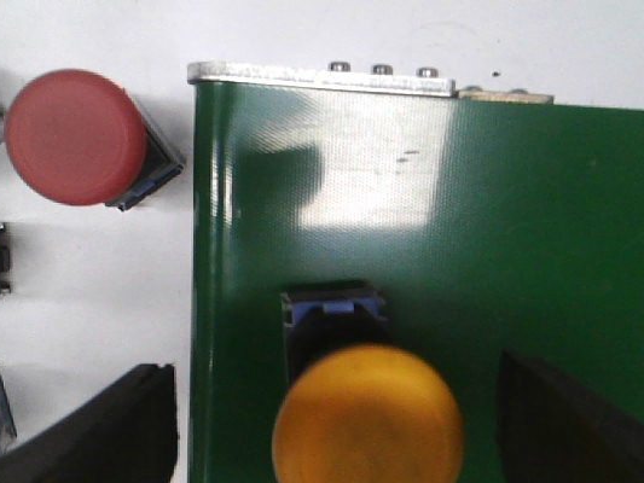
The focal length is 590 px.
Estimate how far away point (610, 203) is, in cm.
19.4
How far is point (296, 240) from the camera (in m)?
0.185
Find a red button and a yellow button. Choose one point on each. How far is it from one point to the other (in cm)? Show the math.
Red button: at (75, 133), depth ≈ 16.9 cm
Yellow button: at (367, 435), depth ≈ 11.9 cm
Offset in the image plane ≈ 10.7 cm
Depth offset = 16.9 − 11.9 = 5.0 cm
Straight-line distance = √(offset in the image plane² + depth offset²) = √(10.7² + 5.0²) = 11.8 cm
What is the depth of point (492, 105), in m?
0.186
